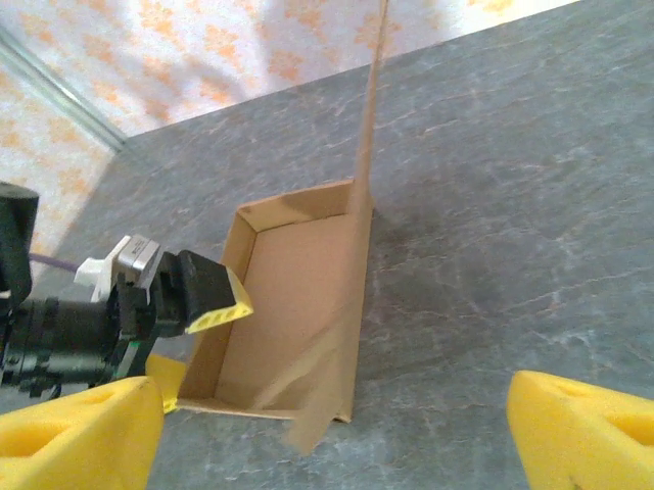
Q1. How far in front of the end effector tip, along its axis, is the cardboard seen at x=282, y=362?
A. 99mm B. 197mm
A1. B.

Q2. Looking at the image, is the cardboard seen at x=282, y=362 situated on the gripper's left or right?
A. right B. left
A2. B.

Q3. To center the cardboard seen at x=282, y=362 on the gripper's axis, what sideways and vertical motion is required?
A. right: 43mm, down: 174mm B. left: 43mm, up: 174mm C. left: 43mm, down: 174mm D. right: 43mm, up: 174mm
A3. C.

